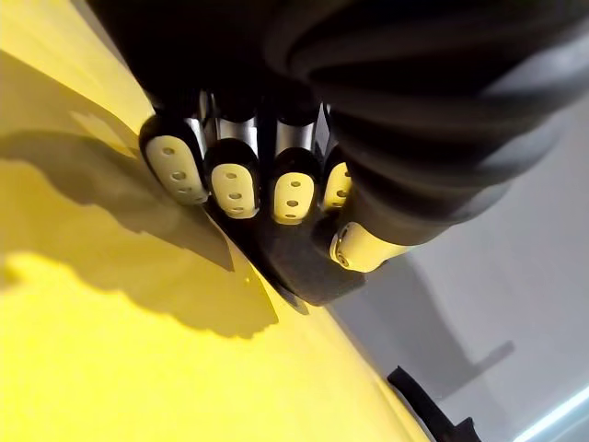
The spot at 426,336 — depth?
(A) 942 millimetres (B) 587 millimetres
(A) 942 millimetres
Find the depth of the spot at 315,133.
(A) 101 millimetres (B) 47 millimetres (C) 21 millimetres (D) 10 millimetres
(A) 101 millimetres
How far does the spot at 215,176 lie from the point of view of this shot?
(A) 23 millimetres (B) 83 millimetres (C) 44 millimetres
(B) 83 millimetres
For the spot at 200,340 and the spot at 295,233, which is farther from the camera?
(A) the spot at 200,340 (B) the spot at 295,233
(B) the spot at 295,233
